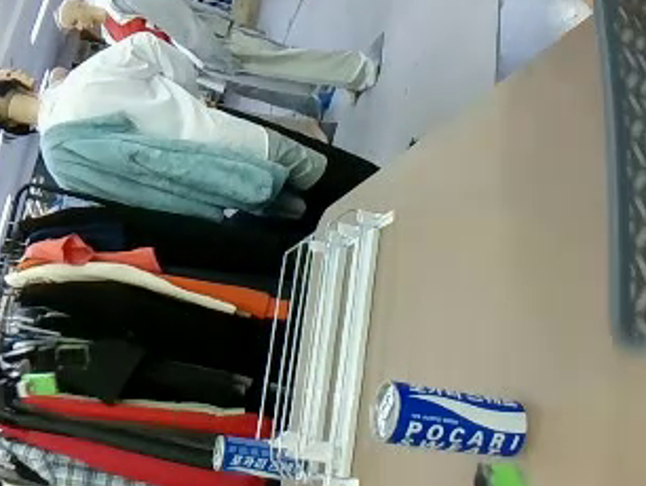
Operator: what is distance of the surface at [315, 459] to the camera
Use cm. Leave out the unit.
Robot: 105.4
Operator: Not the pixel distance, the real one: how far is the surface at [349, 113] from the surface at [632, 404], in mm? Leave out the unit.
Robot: 3164
